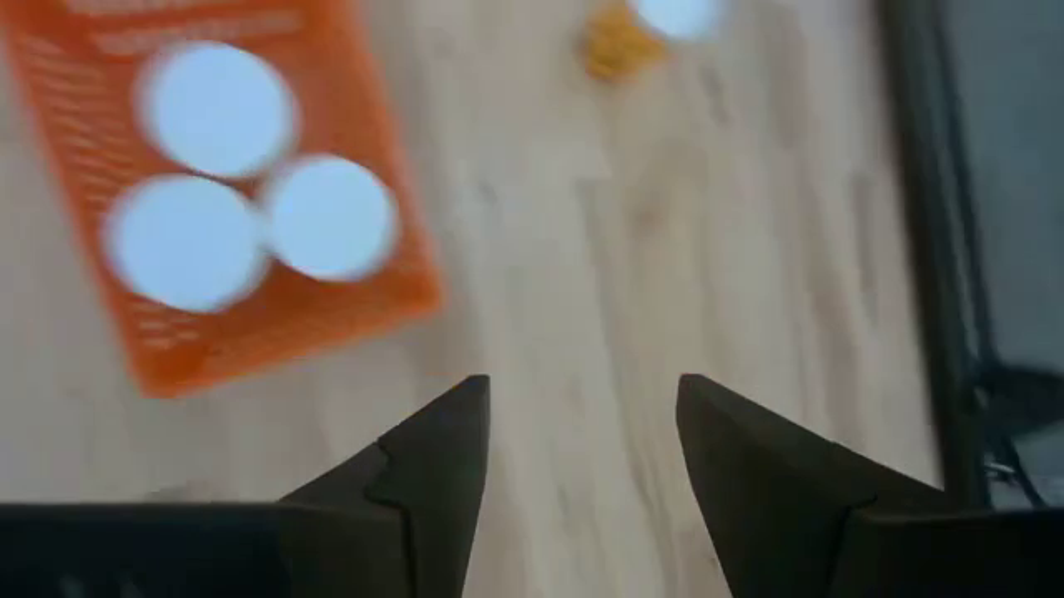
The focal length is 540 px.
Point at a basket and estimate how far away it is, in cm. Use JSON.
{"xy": [334, 316], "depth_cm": 20.9}
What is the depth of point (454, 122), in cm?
27.8
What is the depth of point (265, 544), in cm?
3.5
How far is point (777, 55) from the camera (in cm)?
34.4
